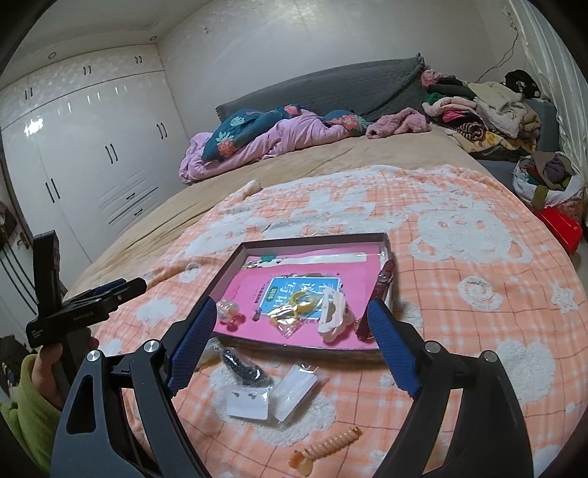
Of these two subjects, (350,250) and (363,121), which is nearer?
(350,250)

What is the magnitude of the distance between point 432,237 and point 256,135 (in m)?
1.454

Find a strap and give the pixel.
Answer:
(379, 294)

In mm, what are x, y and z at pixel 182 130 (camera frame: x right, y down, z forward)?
(-1487, -1510, 2532)

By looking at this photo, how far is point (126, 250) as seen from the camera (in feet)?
2.865

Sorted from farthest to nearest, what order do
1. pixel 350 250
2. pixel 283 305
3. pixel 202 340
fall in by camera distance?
pixel 350 250, pixel 283 305, pixel 202 340

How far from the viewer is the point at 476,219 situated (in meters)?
0.363

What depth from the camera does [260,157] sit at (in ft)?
5.093

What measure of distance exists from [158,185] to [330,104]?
2074mm

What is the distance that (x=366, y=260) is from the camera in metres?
0.386

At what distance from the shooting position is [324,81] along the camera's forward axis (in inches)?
65.22

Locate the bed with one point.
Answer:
[331, 154]

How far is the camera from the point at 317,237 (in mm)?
430

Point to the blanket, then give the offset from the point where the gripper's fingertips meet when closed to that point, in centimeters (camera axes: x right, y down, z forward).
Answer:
(459, 331), offset (20.9, 7.6, 7.9)

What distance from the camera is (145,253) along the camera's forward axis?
2.461 ft

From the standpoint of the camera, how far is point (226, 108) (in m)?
2.121

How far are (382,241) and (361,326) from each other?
182 mm

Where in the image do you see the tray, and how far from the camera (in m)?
[294,348], 0.243 m

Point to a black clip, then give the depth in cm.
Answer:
(244, 370), 24.7 cm

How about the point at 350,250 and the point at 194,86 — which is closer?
the point at 350,250

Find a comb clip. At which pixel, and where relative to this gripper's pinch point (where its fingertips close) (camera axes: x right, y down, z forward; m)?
(333, 313), offset (0.053, 0.057, 0.153)

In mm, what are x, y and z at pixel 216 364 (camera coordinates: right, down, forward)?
(-112, 183, 287)

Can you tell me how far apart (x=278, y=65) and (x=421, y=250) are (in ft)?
7.618
